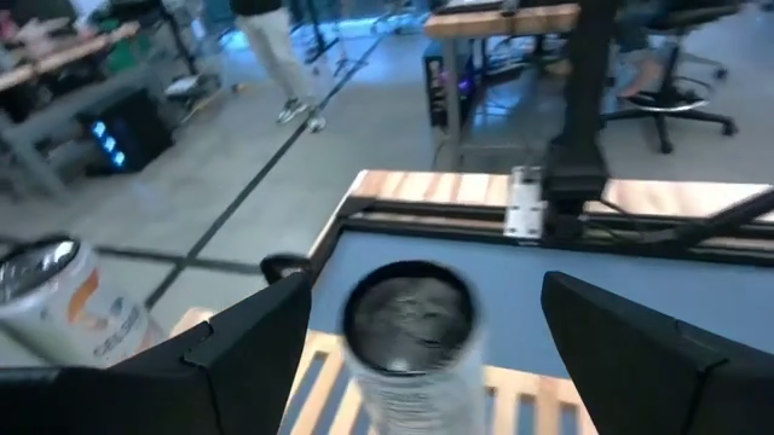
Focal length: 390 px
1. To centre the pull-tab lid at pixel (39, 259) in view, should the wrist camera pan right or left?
left
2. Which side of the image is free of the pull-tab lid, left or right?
right
